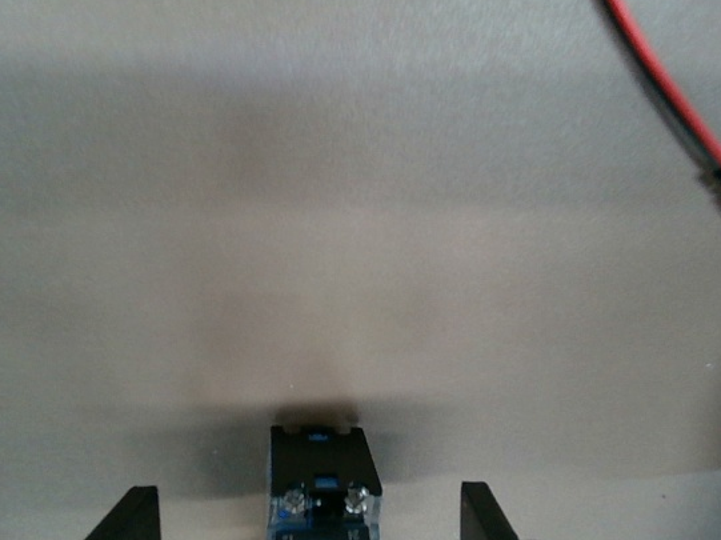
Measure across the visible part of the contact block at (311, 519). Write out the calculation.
Physical size ~ 3.0 cm
Endpoints: (268, 517), (379, 523)
Size in the image = sqrt((379 - 268)**2 + (523 - 517)**2) = 111 px
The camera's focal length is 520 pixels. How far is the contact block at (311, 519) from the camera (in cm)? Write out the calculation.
Distance from the camera = focal length * physical size / size in the image = 520 * 3.0 / 111 = 14.1 cm
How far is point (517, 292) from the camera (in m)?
0.152
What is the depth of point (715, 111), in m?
0.137
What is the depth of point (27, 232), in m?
0.126
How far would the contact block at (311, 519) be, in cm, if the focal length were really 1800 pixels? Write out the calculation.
Distance from the camera = focal length * physical size / size in the image = 1800 * 3.0 / 111 = 48.6 cm
